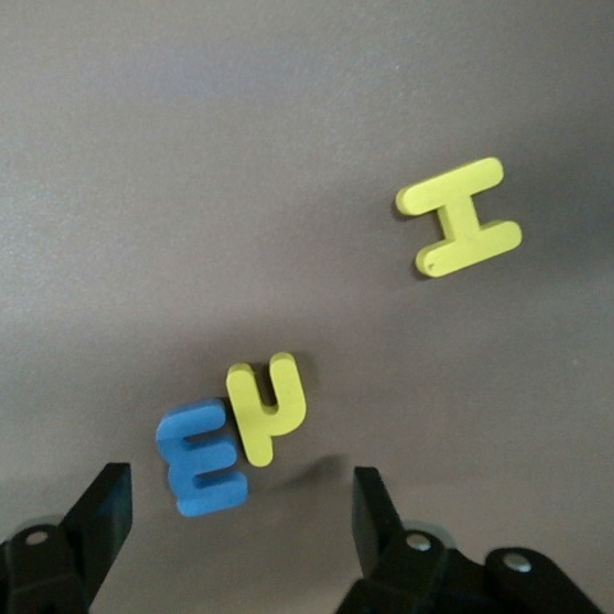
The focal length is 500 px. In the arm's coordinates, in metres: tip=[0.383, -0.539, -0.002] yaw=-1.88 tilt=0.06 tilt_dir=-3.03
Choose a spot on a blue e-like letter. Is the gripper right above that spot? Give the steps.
Blue e-like letter: pixel (198, 457)
Going straight down, the gripper lands at: (241, 499)
Gap right in the picture ≈ -0.013 m
Gap up in the picture ≈ 0.016 m
Picture right, in the arm's axes = (cos(yaw), sin(yaw)) = (cos(-1.88), sin(-1.88)) = (-0.304, -0.953)
Picture up, in the arm's axes = (-sin(yaw), cos(yaw)) = (0.953, -0.304)
Move = gap right × picture right + gap up × picture up = -0.013 × (-0.304, -0.953) + 0.016 × (0.953, -0.304) = (0.019, 0.008) m
Target = tip + move = (0.383, -0.539) + (0.019, 0.008) = (0.402, -0.531) m
Length of the move = √(0.019² + 0.008²) = 0.021 m
Lined up (within 0.02 m)? 0.021 ≥ 0.02, so no
